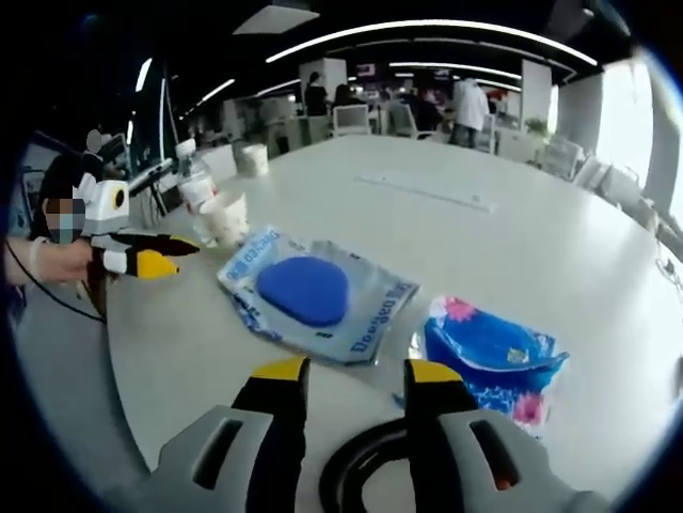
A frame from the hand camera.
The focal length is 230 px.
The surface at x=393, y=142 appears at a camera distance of 83.0 cm.
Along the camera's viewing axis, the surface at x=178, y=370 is 15.8 cm out.
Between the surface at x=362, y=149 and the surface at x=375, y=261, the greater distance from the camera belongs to the surface at x=362, y=149.
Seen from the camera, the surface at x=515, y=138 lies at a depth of 190.0 cm.
